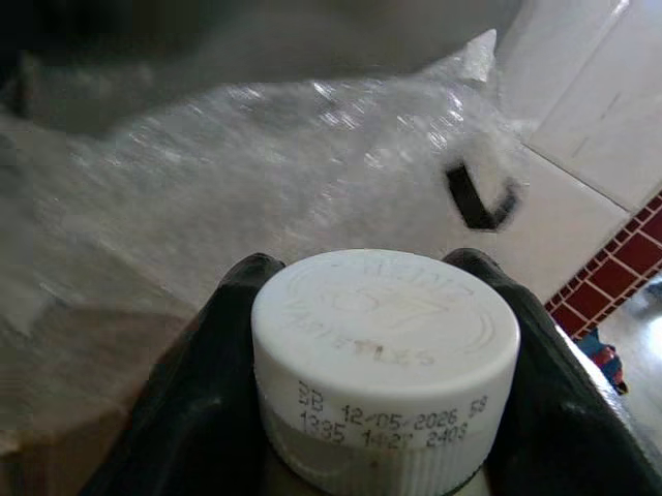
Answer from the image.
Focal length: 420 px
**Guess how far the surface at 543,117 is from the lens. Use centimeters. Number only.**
61.9

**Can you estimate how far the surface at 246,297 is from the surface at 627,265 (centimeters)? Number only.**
68.8

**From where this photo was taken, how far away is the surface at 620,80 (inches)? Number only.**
21.9

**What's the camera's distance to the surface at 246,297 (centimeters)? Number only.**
6.9

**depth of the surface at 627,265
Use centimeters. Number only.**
59.9

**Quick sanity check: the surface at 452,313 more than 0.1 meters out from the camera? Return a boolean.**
False

